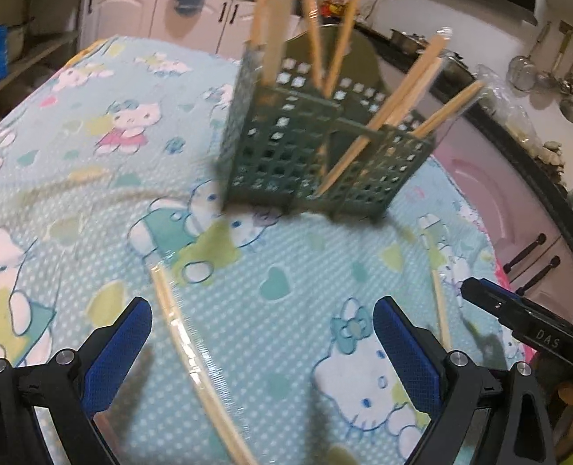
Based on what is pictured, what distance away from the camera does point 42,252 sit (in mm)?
126

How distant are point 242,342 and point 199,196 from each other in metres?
0.122

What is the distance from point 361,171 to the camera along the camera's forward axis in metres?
0.229

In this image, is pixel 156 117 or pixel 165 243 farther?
pixel 156 117

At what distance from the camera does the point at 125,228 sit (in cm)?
16.6

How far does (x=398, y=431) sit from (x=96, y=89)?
19.30 inches

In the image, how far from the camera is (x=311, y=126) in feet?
0.598

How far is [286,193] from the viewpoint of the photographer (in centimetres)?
23.2

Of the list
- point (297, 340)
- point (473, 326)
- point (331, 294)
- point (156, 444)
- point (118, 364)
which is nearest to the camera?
point (118, 364)

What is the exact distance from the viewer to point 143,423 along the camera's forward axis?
10.0 cm

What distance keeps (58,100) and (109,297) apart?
0.948 ft

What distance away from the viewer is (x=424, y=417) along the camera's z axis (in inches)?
6.23

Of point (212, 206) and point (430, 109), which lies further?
point (430, 109)

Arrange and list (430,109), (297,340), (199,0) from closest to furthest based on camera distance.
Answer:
(297,340) < (430,109) < (199,0)

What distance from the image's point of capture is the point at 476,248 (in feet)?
1.155

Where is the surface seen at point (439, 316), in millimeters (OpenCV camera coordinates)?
(154, 83, 233)

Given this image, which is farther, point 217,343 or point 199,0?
point 199,0

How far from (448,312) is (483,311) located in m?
0.087

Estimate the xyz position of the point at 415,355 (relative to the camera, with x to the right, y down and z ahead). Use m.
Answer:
(0.043, 0.041, 0.077)

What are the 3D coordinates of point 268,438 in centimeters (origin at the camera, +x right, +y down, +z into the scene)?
(-0.7, 11.6, 12.1)

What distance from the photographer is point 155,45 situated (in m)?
0.421

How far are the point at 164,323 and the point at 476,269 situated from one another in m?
0.392

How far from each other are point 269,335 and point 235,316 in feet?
0.080
